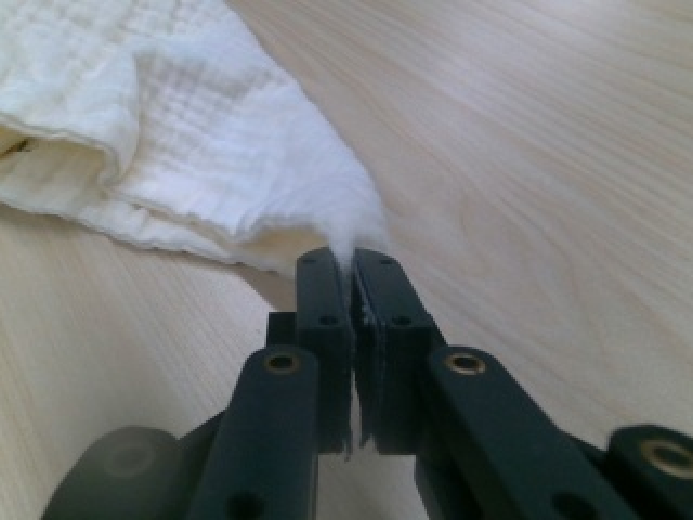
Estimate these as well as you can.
### How long would a straight line from the cloth seen at (x=200, y=139) to the spot at pixel (x=345, y=336) be? Give it in cm.
12.7 centimeters.

### So how far away from us is the cloth seen at (x=200, y=139) in this picture? Give it in cm.
17.5 centimeters.

### What's the depth to the spot at pixel (x=345, y=336)? Give it in cm.
7.8 centimeters.

### How far does the camera sit from the spot at pixel (x=267, y=488)? Give it in cm.
4.8 centimeters.

### Depth-wise, the spot at pixel (x=221, y=287) or the spot at pixel (x=241, y=76): which comes first?
The spot at pixel (x=221, y=287).

### Camera distance of the spot at pixel (x=150, y=85)? Give it in cm.
17.8 centimeters.

### Is the spot at pixel (x=678, y=115) or the spot at pixel (x=518, y=453) the nearer one?
The spot at pixel (x=518, y=453).

### The spot at pixel (x=150, y=85) to the spot at pixel (x=678, y=115), how far? Give it in cm.
20.0 centimeters.

